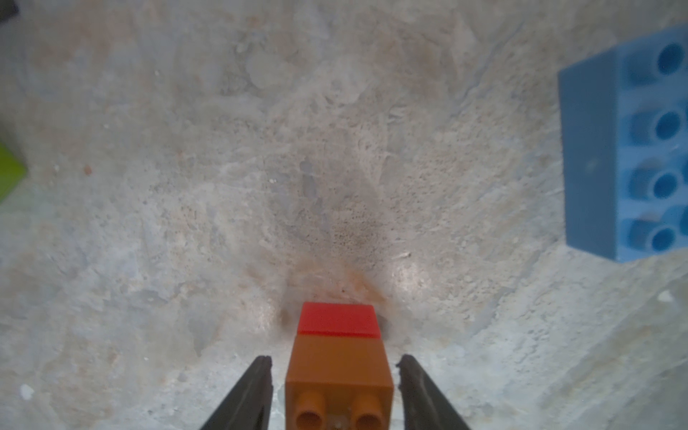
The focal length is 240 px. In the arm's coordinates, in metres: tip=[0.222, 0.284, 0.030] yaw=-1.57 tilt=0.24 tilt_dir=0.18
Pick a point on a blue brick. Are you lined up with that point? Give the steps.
Blue brick: pixel (607, 81)
Spot straight below the gripper: (334, 364)
Gap right in the picture ~ 0.083 m
Gap up in the picture ~ 0.095 m
Picture right, in the arm's axes = (cos(yaw), sin(yaw)) = (cos(-1.57), sin(-1.57)) = (0.001, -1.000)
Picture up, in the arm's axes = (-sin(yaw), cos(yaw)) = (1.000, 0.001)
Move = gap right * picture right + gap up * picture up = 0.083 * (0.001, -1.000) + 0.095 * (1.000, 0.001) = (0.095, -0.083) m
Target = tip + move = (0.222, 0.284) + (0.095, -0.083) = (0.317, 0.201) m
Distance to move = sqrt(0.095**2 + (-0.083)**2) = 0.126 m
Lined up (within 0.02 m)? 0.126 >= 0.02, so no
